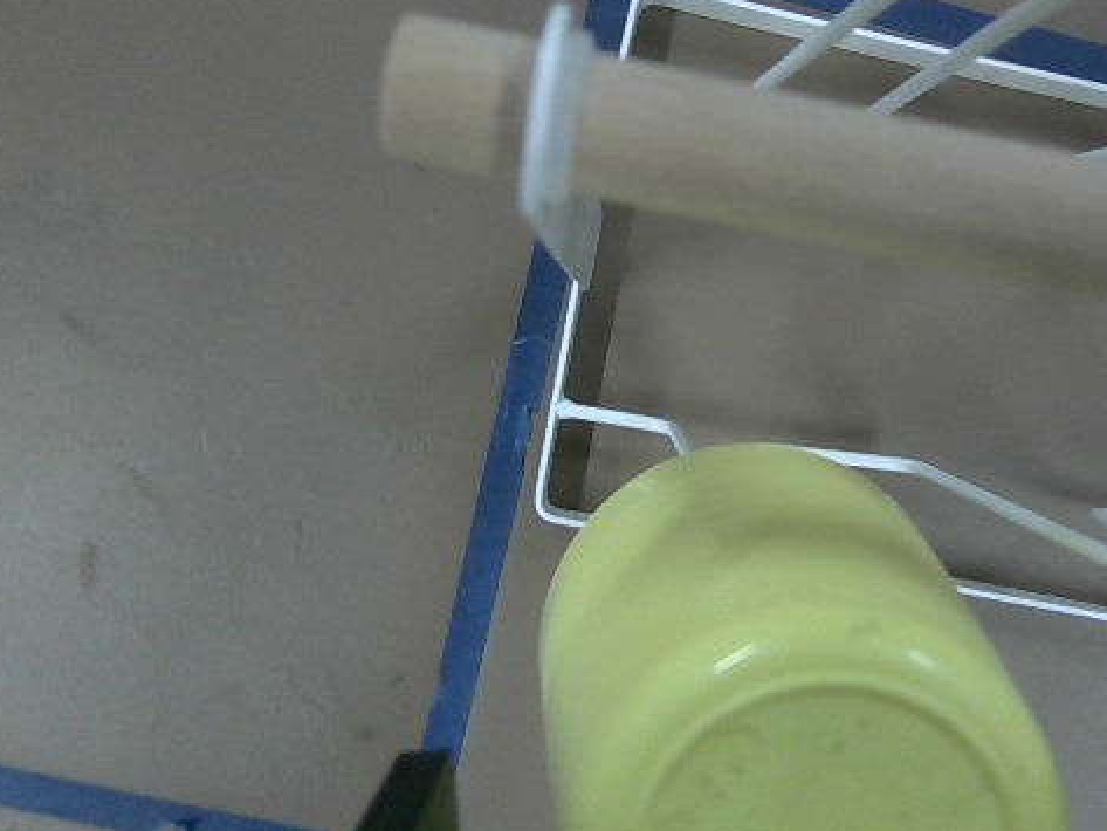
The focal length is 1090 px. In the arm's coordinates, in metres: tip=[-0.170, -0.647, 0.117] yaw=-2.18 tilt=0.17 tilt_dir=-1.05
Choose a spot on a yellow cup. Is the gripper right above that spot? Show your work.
Yellow cup: pixel (796, 745)
Going straight down, the gripper lands at: (780, 768)
Error right in the picture ~ -0.003 m
Error up in the picture ~ 0.017 m
Picture right, in the arm's axes = (cos(yaw), sin(yaw)) = (cos(-2.18), sin(-2.18)) = (-0.572, -0.820)
Picture up, in the arm's axes = (-sin(yaw), cos(yaw)) = (0.820, -0.572)
Move = error right * picture right + error up * picture up = -0.003 * (-0.572, -0.820) + 0.017 * (0.820, -0.572) = (0.016, -0.007) m
Goal = tip + move = (-0.170, -0.647) + (0.016, -0.007) = (-0.154, -0.654) m
Length of the move = sqrt(0.016**2 + (-0.007)**2) = 0.017 m
Lined up (within 0.02 m)? 0.017 < 0.02, so yes
